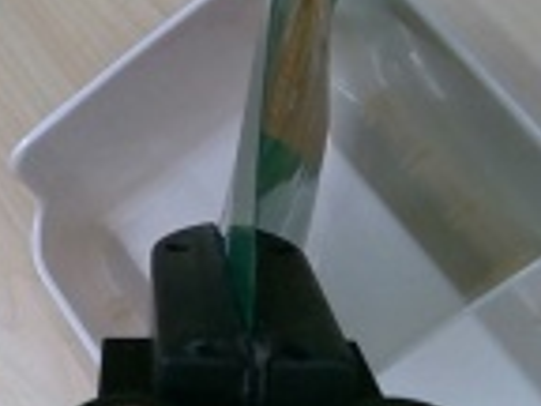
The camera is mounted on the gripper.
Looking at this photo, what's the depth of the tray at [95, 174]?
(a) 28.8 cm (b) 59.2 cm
a

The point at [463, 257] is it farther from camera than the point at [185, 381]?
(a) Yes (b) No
a

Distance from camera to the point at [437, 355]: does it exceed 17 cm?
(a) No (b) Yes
b

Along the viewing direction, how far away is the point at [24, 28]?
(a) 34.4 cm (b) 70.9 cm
a

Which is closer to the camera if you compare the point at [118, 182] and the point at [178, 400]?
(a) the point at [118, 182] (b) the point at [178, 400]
b

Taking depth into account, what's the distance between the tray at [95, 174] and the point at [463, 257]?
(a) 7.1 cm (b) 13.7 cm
b

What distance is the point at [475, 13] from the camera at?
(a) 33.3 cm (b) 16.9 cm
a

